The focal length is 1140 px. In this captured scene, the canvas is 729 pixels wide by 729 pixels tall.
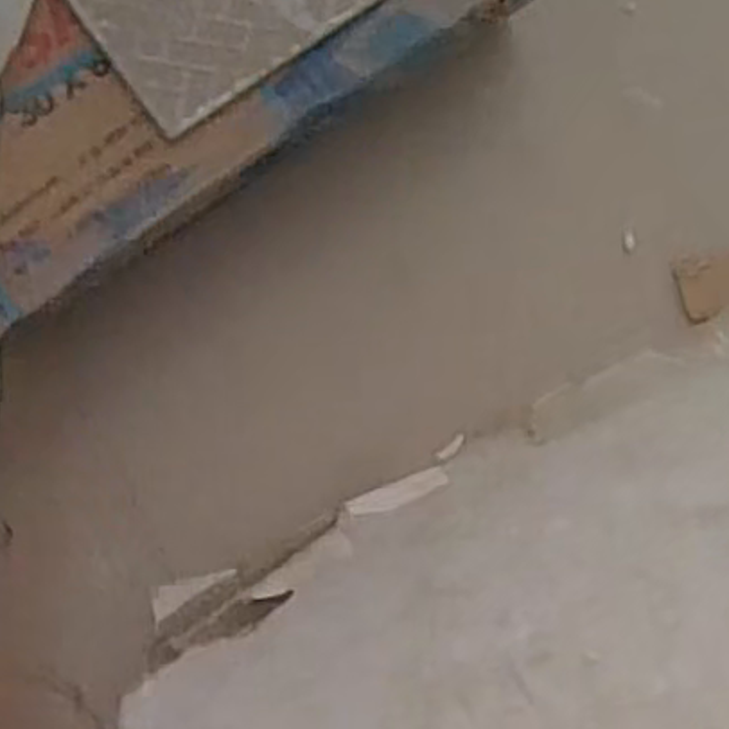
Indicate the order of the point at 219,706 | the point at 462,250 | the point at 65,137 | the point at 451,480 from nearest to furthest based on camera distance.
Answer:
the point at 219,706 < the point at 65,137 < the point at 451,480 < the point at 462,250

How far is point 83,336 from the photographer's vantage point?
111.4 cm

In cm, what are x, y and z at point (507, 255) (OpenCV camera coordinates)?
(15.3, -11.6, 121.3)

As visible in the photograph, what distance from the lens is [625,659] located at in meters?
0.700

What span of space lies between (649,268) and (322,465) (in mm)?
400

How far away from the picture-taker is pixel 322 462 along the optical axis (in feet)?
4.022

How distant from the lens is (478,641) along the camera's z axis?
791 millimetres

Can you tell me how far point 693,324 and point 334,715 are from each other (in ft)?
1.810

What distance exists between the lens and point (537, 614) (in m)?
0.796

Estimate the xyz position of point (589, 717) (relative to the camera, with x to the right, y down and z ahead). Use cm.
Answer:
(13.1, 20.4, 66.1)

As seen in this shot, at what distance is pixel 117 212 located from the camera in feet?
3.209

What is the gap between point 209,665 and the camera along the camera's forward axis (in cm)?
93.0

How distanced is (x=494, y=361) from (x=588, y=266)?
0.467 feet

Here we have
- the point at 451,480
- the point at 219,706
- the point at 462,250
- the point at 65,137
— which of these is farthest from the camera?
the point at 462,250

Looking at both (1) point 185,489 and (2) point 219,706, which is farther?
(1) point 185,489

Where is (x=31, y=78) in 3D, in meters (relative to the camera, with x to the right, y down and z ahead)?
(-0.279, -0.240, 0.964)

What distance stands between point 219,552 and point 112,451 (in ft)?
0.501

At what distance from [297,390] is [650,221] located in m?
0.411

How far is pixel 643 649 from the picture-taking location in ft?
2.298

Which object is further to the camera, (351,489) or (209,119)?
(351,489)

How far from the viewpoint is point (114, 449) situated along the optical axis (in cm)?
113.8

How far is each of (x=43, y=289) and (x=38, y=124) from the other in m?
0.138
